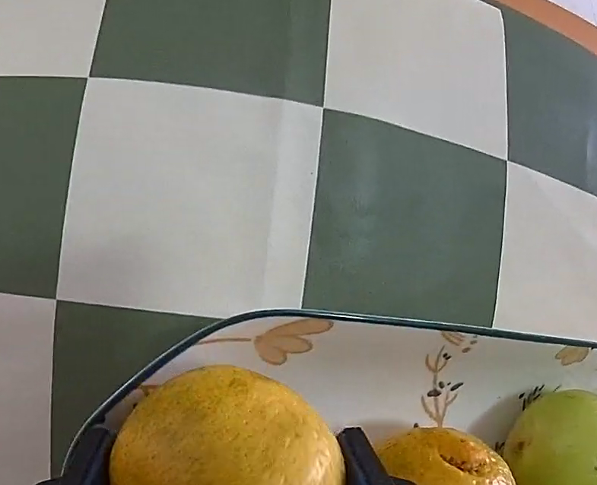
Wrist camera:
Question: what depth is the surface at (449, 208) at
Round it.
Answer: About 0.17 meters.

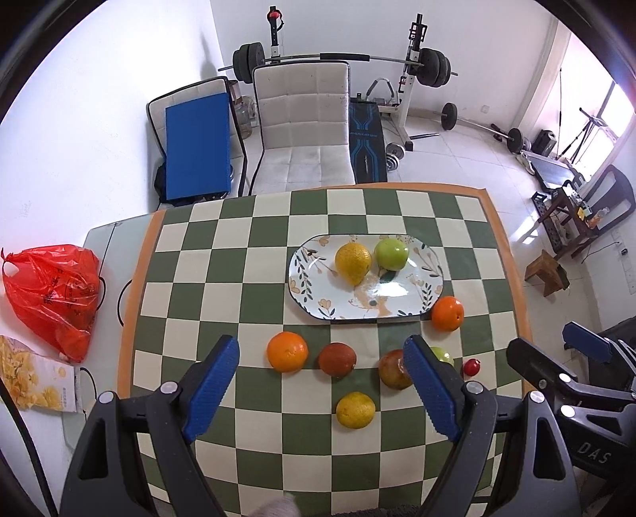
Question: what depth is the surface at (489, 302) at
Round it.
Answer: About 0.40 meters.

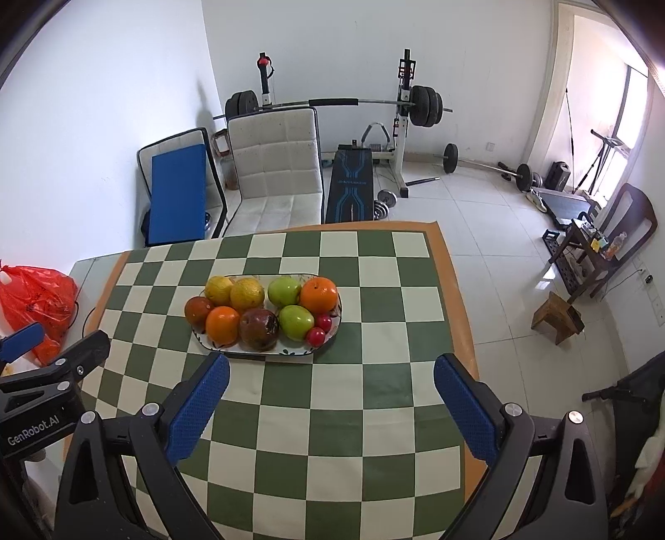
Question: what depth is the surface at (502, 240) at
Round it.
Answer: About 1.52 meters.

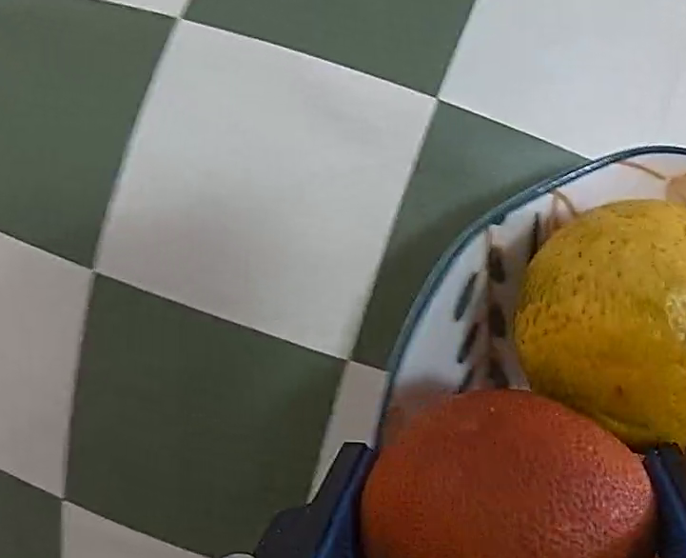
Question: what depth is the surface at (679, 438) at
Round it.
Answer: About 0.10 meters.

